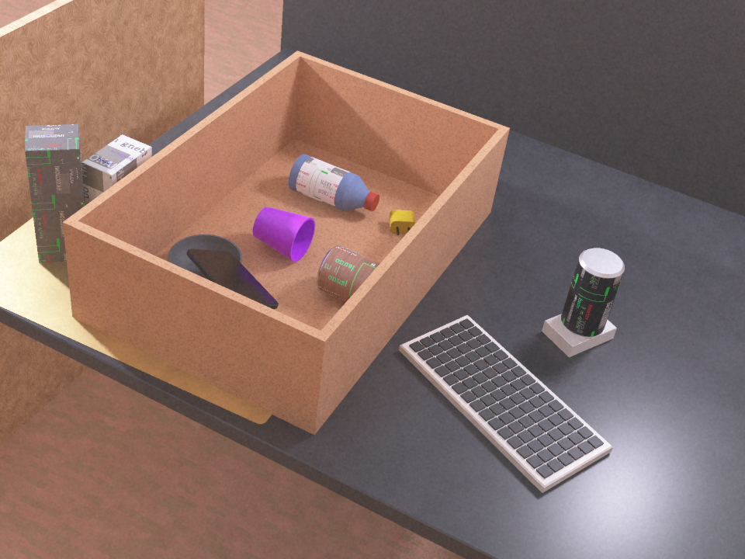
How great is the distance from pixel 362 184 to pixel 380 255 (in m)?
0.133

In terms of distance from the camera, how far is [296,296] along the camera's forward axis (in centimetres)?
156.6

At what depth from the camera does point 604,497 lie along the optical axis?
1.343 m

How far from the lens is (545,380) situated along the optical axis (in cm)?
149.5

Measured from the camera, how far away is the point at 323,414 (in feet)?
4.494

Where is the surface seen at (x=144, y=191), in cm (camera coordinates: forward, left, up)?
(150.4, 32.8, 12.7)

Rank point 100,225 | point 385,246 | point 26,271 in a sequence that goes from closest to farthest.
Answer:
point 100,225 → point 26,271 → point 385,246

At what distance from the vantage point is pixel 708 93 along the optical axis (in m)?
1.779

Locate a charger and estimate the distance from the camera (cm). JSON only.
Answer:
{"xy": [401, 221], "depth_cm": 169.6}

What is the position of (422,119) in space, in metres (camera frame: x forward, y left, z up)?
(1.737, -0.083, 0.267)

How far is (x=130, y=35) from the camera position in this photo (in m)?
2.033

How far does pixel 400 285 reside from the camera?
4.799ft

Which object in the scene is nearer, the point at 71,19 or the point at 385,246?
the point at 385,246

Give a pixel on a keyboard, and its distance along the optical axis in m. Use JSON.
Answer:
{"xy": [506, 402], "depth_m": 1.429}

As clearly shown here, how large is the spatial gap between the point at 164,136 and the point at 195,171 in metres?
0.279

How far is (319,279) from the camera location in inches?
60.59

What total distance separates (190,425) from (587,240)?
0.996 m

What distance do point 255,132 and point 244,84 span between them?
0.315 meters

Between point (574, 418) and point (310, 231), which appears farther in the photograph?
point (310, 231)
